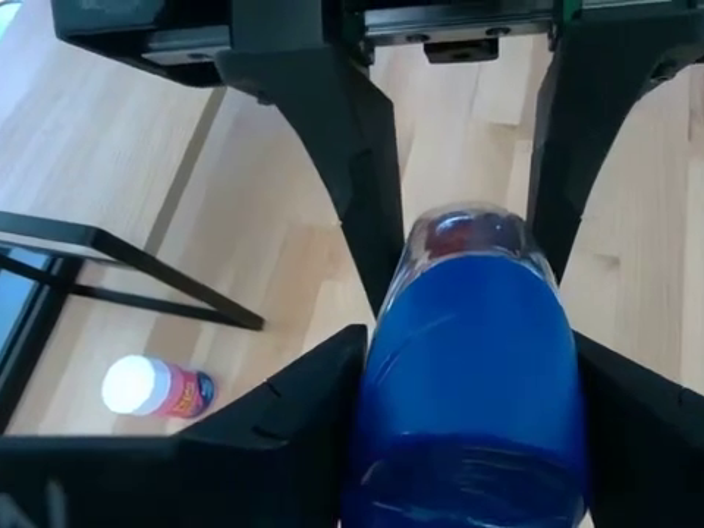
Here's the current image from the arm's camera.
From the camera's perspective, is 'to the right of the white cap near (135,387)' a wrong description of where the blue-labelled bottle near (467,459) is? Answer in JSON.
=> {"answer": "no"}
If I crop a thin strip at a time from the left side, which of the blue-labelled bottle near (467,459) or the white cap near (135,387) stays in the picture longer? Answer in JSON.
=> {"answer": "the blue-labelled bottle"}
